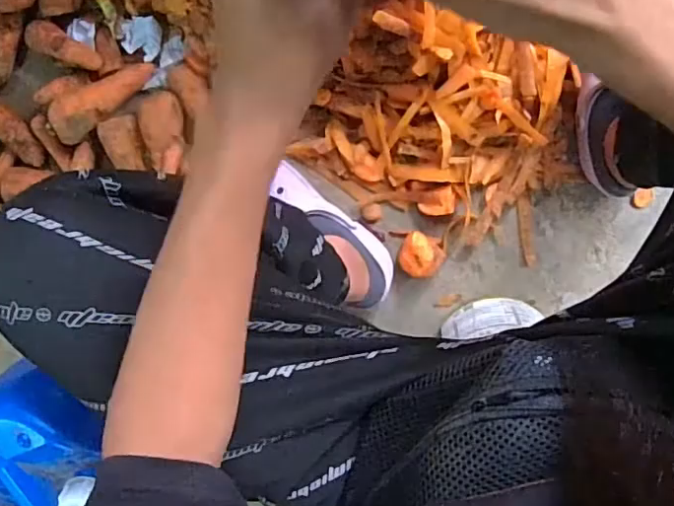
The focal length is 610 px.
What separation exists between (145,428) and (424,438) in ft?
0.497

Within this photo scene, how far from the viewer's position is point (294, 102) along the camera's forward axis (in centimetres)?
26.0

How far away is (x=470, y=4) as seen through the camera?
197 millimetres

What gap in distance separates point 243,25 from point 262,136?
0.168 ft

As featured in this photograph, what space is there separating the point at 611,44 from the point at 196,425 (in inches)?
10.13

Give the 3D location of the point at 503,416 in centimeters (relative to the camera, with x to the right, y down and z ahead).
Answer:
(8.7, 8.4, 30.0)

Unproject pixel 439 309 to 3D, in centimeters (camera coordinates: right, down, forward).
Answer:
(12.4, 6.8, 72.6)

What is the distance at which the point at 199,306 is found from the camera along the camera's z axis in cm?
28.3

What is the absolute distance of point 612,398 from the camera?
0.936 feet

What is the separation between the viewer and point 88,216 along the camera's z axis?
326 mm

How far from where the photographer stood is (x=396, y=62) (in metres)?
0.601

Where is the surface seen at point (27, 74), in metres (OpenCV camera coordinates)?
(-0.421, -0.249, 0.729)

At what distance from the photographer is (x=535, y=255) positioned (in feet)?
2.289

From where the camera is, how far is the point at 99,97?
0.668 metres

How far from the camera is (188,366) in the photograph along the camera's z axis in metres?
0.287
